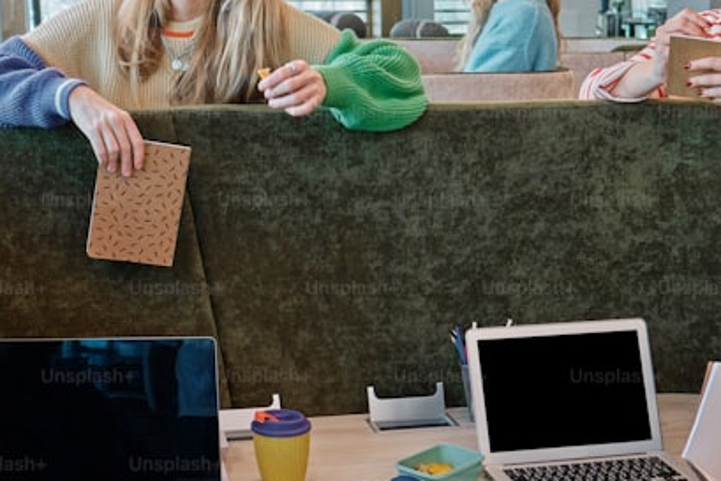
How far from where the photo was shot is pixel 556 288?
2.61m

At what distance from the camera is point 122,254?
7.98 feet

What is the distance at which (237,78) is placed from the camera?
8.74 feet

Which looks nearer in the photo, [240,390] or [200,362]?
[200,362]

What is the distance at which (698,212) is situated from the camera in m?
2.62

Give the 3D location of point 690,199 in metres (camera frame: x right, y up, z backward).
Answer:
(0.60, 0.07, -2.62)

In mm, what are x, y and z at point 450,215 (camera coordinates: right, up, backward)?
(159, 43, -2564)

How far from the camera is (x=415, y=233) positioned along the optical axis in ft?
8.40

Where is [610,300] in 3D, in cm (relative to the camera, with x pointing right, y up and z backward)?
(45, -11, -263)

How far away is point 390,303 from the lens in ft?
8.44

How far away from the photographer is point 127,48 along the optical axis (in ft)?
8.94

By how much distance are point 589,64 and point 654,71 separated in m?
3.39

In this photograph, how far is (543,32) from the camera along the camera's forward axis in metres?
4.58

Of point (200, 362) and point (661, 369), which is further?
point (661, 369)

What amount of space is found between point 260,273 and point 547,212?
0.52 metres

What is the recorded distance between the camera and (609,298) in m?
2.63

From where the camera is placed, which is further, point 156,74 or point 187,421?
point 156,74

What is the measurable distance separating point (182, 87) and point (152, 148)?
1.05 ft

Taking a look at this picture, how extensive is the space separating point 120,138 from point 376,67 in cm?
44

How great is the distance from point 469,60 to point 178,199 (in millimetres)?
2537

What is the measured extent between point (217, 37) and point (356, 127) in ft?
1.29
